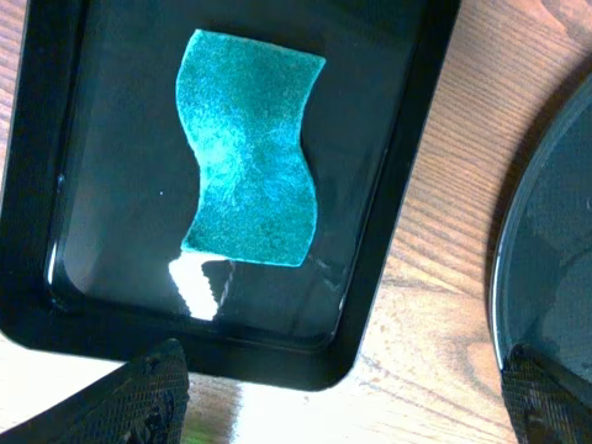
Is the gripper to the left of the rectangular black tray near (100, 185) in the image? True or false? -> false
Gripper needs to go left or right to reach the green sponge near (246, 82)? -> Easy: left.
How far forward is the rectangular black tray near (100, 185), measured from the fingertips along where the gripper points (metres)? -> Around 0.137 m forward.
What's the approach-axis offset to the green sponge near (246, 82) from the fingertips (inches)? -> 5.6 in from the fingertips.
